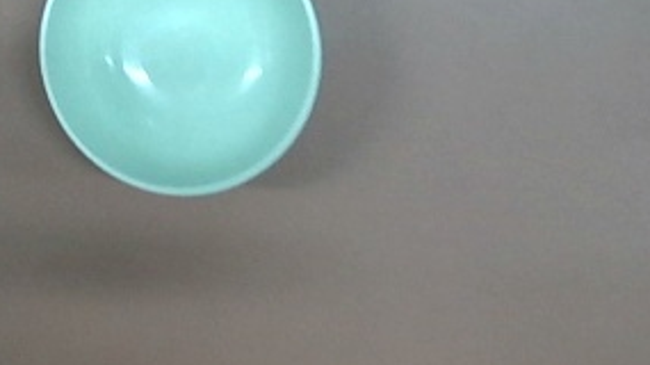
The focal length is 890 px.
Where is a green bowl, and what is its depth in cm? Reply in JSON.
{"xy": [179, 33], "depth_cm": 45.0}
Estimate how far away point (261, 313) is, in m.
0.522
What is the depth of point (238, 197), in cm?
49.9
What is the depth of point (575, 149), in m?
0.485
